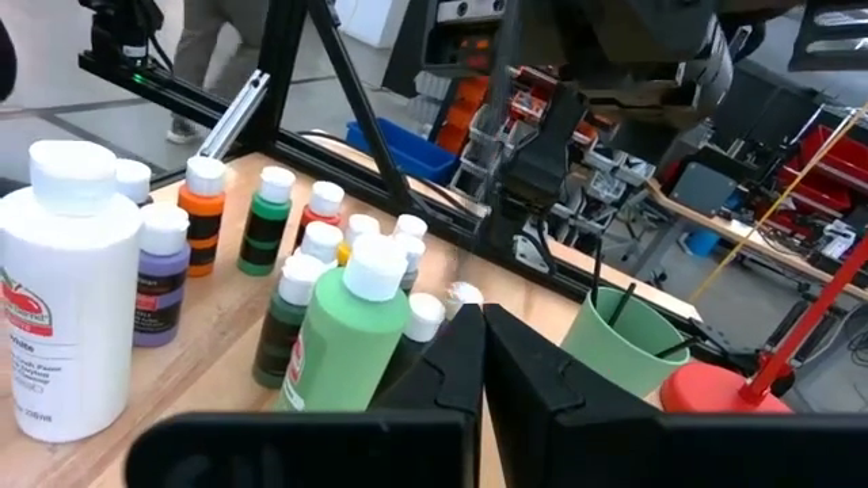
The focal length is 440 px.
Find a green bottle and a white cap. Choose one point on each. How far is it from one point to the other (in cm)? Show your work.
Green bottle: at (357, 317), depth ≈ 20.0 cm
White cap: at (375, 270), depth ≈ 19.7 cm
Difference across the image ≈ 2.3 cm
Depth difference = 20.0 − 19.7 = 0.3 cm
Distance = √(difference across the image² + depth difference²) = √(2.3² + 0.3²) = 2.3 cm
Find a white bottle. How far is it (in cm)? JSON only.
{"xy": [71, 250], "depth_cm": 17.5}
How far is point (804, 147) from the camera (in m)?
3.784
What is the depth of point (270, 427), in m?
0.035
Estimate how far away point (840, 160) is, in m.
3.574
